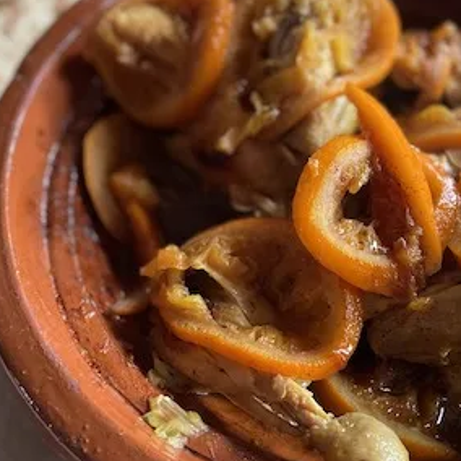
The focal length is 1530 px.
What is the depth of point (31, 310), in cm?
47.7
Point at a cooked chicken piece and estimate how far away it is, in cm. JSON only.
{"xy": [297, 406], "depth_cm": 46.7}
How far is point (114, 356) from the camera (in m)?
0.492
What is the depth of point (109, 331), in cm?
50.2
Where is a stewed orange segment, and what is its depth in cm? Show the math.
Pixel: (257, 299)
Edge pixels: (153, 260), (357, 338)
Size in the image = sqrt((357 - 153)^2 + (338 - 260)^2) = 218 px
True size ≈ 7.0 cm
Distance from the camera = focal length * true size / size in the image = 1530 * 7.0 / 218 = 49.1 cm
